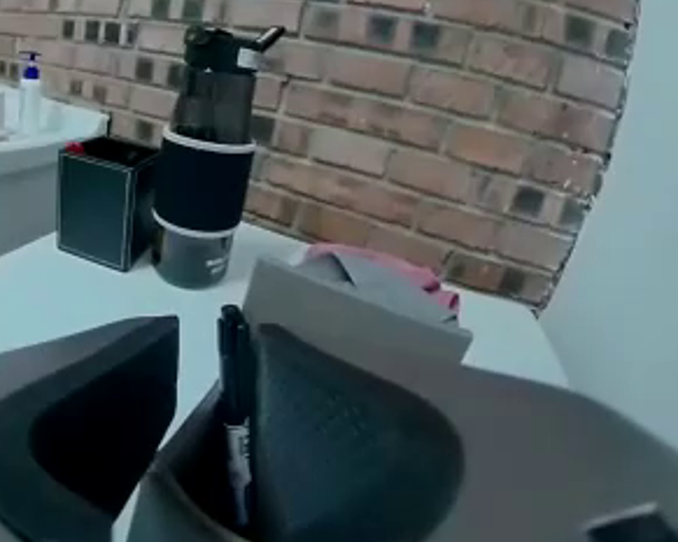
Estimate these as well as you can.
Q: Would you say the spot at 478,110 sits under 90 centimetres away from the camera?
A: yes
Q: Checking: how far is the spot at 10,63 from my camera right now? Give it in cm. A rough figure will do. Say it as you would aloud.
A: fifty centimetres
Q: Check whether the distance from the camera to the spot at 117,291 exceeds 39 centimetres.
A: no
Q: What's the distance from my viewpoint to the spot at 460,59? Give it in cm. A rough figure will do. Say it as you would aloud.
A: forty-two centimetres
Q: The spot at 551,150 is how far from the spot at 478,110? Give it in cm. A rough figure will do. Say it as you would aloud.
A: twelve centimetres
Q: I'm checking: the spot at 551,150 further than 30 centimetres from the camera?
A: yes
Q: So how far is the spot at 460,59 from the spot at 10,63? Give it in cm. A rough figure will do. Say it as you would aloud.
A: ninety-nine centimetres
